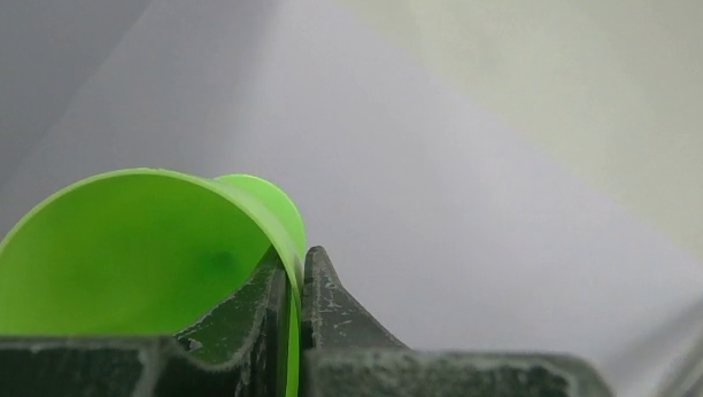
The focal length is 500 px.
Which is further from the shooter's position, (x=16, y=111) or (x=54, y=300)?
(x=16, y=111)

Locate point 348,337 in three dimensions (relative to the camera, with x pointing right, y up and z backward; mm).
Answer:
(-1, -23, -81)

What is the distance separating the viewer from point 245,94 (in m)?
0.803

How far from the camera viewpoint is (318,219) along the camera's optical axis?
0.779m

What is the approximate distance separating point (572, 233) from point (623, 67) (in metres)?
0.349

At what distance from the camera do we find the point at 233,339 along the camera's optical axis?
80mm

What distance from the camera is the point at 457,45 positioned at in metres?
0.899

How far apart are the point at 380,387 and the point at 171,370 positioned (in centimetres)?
1.6

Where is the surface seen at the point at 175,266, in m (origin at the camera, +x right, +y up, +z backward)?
(-0.062, -0.024, -0.171)

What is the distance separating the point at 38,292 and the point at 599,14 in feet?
3.290

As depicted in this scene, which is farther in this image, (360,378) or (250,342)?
(250,342)

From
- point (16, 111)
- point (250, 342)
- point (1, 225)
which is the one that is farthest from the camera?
point (1, 225)

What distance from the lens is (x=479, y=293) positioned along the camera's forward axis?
29.90 inches

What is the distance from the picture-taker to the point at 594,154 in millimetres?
889

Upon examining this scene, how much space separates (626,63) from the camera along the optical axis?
0.901 m

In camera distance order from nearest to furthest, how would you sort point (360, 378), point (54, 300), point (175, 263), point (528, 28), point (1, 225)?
point (360, 378) → point (54, 300) → point (175, 263) → point (1, 225) → point (528, 28)

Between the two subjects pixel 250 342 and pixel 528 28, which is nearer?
pixel 250 342

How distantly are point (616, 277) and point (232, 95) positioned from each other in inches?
25.80

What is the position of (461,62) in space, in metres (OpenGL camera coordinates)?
(0.194, 0.243, -0.897)

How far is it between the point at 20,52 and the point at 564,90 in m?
0.876

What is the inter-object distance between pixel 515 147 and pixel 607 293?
0.254m

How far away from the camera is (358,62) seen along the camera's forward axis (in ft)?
2.635

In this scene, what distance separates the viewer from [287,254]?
0.409 ft
